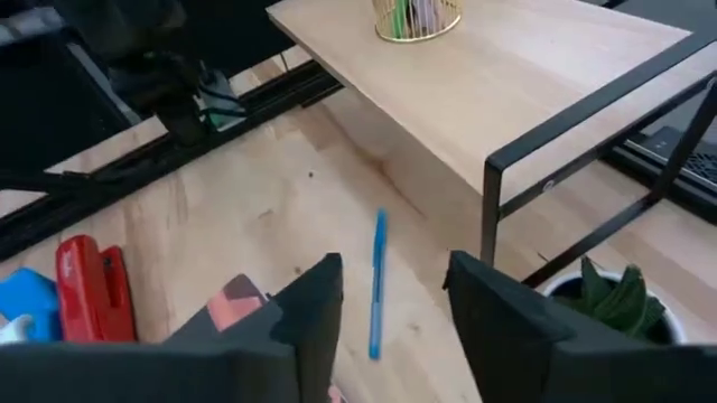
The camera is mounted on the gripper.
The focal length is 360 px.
Checking: how far is the point at (x=510, y=253) from my camera right now? (Unit: inches) Round it. -> 13 in.
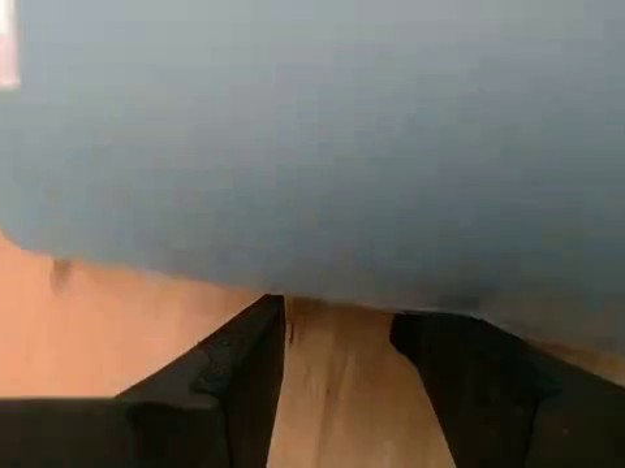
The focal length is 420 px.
Checking: how far is the point at (x=529, y=295) from my camera right now? (Unit: inches) Round it. -> 3 in.
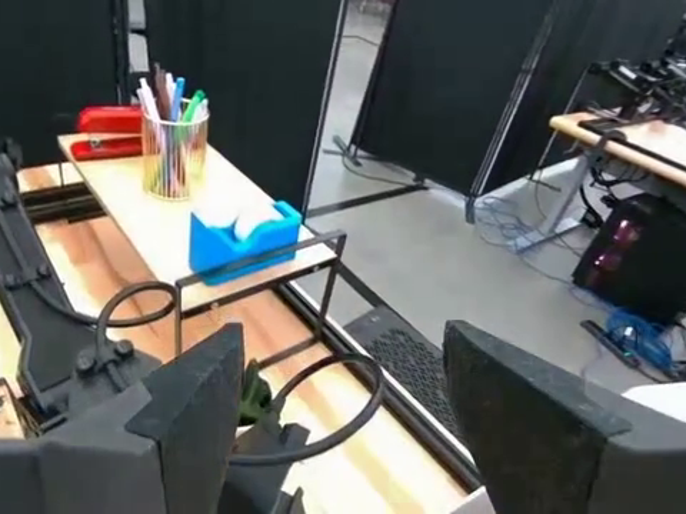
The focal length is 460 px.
Checking: how far is the point at (x=643, y=220) from my camera right now? (Unit: inches) Round it. -> 88 in.
